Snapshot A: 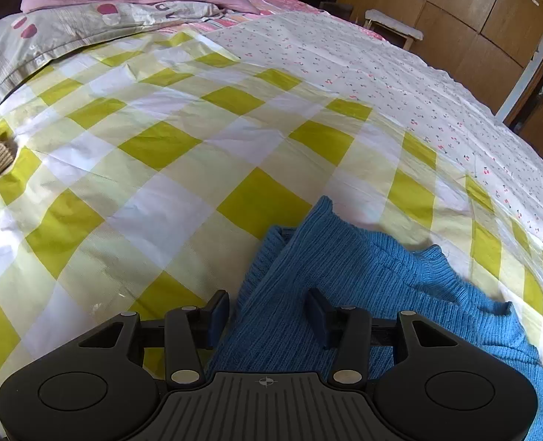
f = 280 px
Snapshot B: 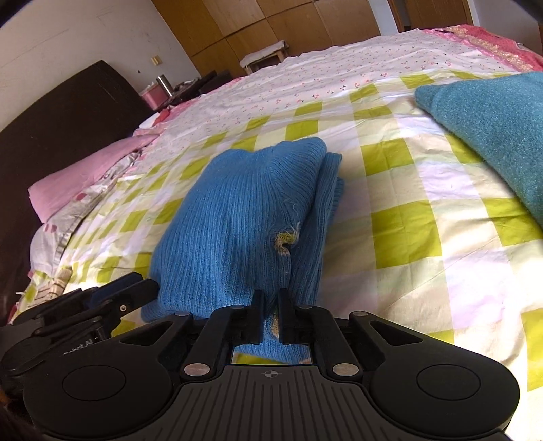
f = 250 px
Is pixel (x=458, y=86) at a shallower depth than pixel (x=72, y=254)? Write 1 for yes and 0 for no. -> 1
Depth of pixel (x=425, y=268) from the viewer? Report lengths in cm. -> 16.0 cm
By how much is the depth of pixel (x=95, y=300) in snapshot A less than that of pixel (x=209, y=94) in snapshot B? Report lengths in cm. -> 98.2 cm
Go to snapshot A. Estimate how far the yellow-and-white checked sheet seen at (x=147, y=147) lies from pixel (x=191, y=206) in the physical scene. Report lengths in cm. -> 7.9 cm
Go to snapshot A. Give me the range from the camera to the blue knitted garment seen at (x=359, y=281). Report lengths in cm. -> 15.7 cm
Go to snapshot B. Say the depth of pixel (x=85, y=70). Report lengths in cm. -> 97.6 cm
